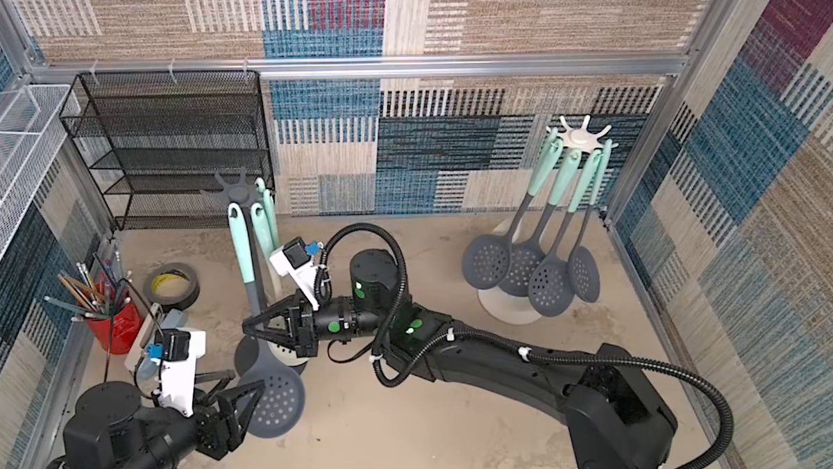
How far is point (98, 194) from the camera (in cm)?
100.7
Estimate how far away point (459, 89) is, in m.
1.021
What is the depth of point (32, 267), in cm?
97.5
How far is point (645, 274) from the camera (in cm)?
114.8
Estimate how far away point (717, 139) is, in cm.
91.3
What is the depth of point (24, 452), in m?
0.939
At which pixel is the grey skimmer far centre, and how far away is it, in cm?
(486, 258), 97.3 cm
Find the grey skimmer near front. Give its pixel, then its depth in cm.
(583, 272), 95.5 cm
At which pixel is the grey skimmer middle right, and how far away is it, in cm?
(523, 256), 95.7 cm
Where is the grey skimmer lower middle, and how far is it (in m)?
(552, 284), 0.935 m
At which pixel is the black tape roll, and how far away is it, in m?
(171, 284), 1.114 m
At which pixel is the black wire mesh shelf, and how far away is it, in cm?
(158, 144), 110.2 cm
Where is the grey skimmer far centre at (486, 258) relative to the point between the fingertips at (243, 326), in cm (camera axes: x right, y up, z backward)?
40.2, 9.7, -25.2
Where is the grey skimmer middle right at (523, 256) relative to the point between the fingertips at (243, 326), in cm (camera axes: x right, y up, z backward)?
46.5, 10.2, -23.6
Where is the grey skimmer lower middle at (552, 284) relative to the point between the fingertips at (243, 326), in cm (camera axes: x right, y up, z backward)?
50.8, 5.1, -21.4
